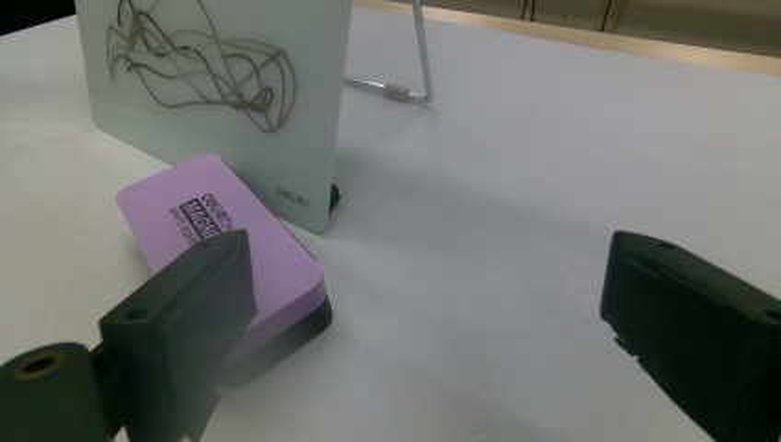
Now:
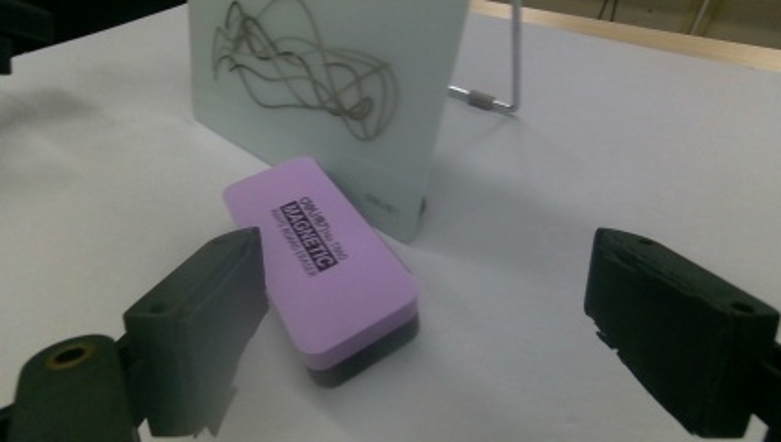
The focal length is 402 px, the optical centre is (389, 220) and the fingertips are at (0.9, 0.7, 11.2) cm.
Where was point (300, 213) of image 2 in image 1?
[202, 210]
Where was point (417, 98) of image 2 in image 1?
[315, 84]
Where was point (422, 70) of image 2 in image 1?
[317, 55]
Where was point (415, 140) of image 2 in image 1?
[317, 127]
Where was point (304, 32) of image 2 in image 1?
[199, 23]
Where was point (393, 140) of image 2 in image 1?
[296, 130]
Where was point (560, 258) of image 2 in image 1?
[481, 243]
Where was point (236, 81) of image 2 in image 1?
[135, 82]
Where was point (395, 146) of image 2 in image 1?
[298, 135]
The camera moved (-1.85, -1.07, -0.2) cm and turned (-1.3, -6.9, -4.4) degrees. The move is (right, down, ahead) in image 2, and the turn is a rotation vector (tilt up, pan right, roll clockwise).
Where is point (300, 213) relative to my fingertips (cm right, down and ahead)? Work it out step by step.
Same point in image 1: (202, 210)
Lens distortion: small
Without the rotation = (202, 210) rotated by (1.3, 6.9, 4.4) degrees = (259, 190)
Parallax in x = 259 - 300 = -41 px
Pixels from centre = 259 - 389 = -130 px
Depth = (focal length · move right - pixels from centre · move ahead) / parallax = (402 · (-1.85) - (-130) · (-0.2)) / (-41) = (-743.7 - 26) / (-41) = -769.7 / (-41) = 18.8 cm
Right of the camera = (x - centre x) · depth / focal length = (300 - 389) · 18.8 / 402 = -4.2 cm
Down from the camera = (y - centre y) · depth / focal length = (213 - 220) · 18.8 / 402 = -0.3 cm
From the fingertips = (right, down, depth) - fingertips = (-4.2, -0.3, 18.8) - (0.9, 0.7, 11.2) = (-5.1, -1.0, 7.6) cm
Between the fingers? no
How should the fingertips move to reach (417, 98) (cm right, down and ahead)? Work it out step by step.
Same point in image 1: (315, 84)
Lens distortion: small
Without the rotation = (315, 84) rotated by (1.3, 6.9, 4.4) degrees = (375, 72)
Parallax in x = 375 - 417 = -42 px
Pixels from centre = 375 - 389 = -14 px
Depth = (focal length · move right - pixels from centre · move ahead) / parallax = (402 · (-1.85) - (-14) · (-0.2)) / (-42) = (-743.7 - 2.8) / (-42) = -746.5 / (-42) = 17.8 cm
Right of the camera = (x - centre x) · depth / focal length = (417 - 389) · 17.8 / 402 = 1.2 cm
Down from the camera = (y - centre y) · depth / focal length = (98 - 220) · 17.8 / 402 = -5.4 cm
From the fingertips = (right, down, depth) - fingertips = (1.2, -5.4, 17.8) - (0.9, 0.7, 11.2) = (0.3, -6.1, 6.6) cm
Between the fingers? no
